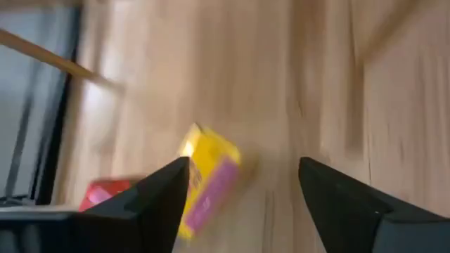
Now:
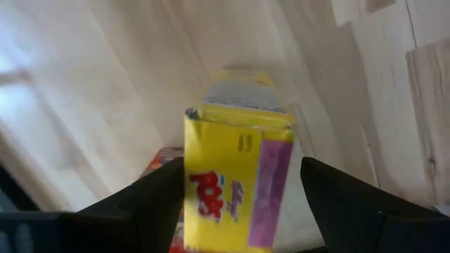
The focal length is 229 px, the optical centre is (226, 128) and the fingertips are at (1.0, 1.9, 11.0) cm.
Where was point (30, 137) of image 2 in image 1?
[92, 126]
